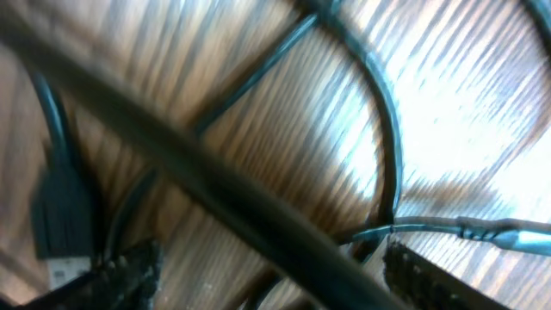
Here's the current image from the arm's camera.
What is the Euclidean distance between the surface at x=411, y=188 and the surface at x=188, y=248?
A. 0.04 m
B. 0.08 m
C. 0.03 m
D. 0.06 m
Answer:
B. 0.08 m
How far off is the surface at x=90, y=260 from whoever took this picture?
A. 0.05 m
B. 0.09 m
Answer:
B. 0.09 m
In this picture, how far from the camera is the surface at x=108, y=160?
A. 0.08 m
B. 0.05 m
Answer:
A. 0.08 m
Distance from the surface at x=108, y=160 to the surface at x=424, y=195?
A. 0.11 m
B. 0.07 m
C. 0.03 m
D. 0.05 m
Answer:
A. 0.11 m
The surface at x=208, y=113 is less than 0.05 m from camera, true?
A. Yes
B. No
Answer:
B. No
